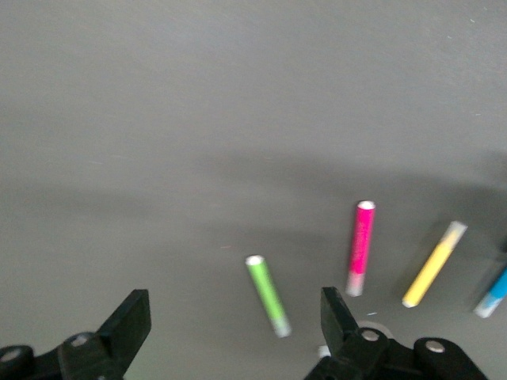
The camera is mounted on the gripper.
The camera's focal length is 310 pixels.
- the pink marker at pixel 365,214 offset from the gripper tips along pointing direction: 20 cm.
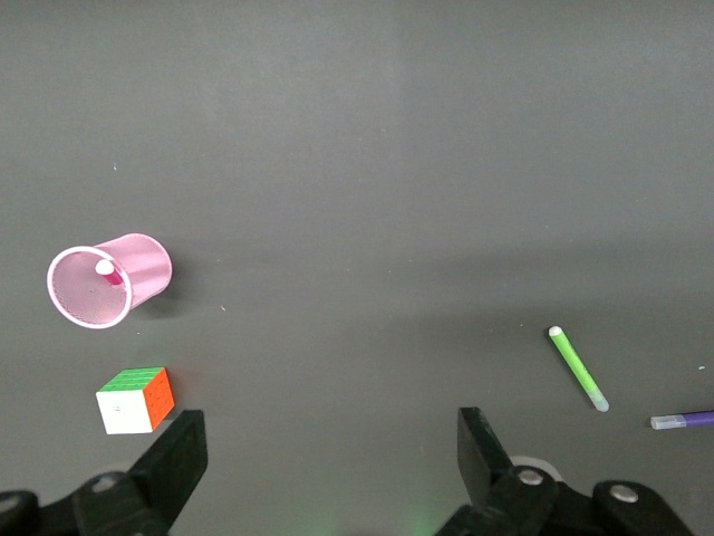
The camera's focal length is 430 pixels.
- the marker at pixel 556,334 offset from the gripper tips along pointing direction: 35 cm.
